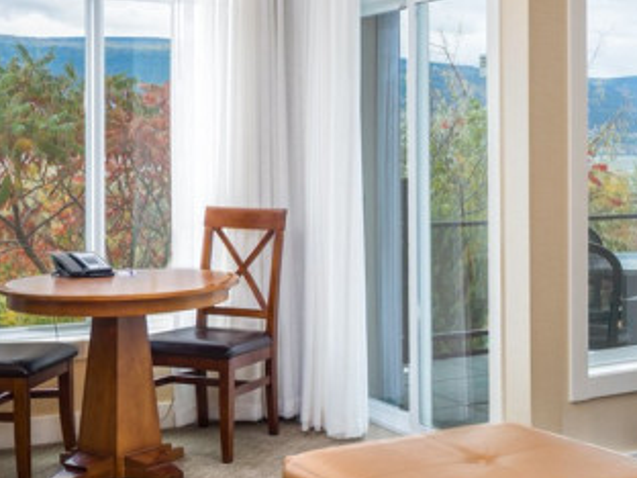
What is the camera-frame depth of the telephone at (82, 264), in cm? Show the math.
Edges: (53, 268), (113, 269)
Actual span across the view ≈ 23.5 cm
Span in pixels = sqrt((113 - 53)^2 + (269 - 268)^2) = 60 px
Focal length ≈ 1200 px
Depth = focal length * actual span / span in pixels = 1200 * 23.5 / 60 = 470.0 cm
